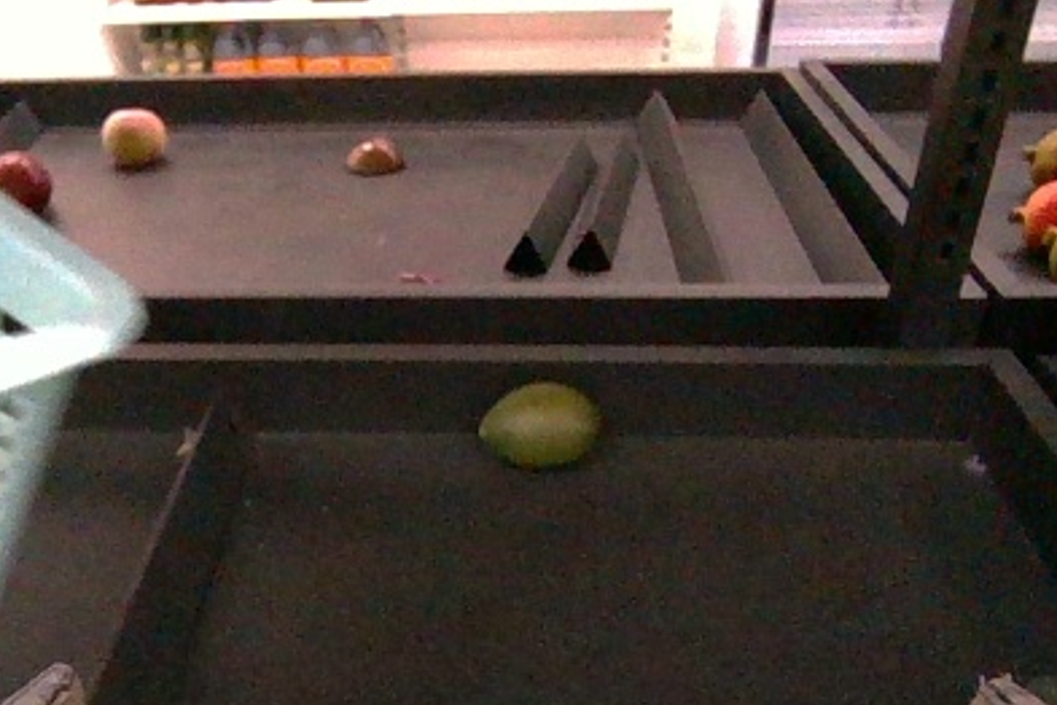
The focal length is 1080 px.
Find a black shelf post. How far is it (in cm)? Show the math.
Pixel: (974, 57)
Endpoints: (941, 63), (1016, 83)
Size in the image = √((1016 − 941)² + (83 − 63)²) = 78 px
Actual size ≈ 5.3 cm
Depth = focal length × actual size ÷ size in the image = 1080 × 5.3 ÷ 78 = 73.4 cm
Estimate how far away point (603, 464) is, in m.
0.858
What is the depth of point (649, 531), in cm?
78.6
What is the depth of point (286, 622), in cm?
71.1
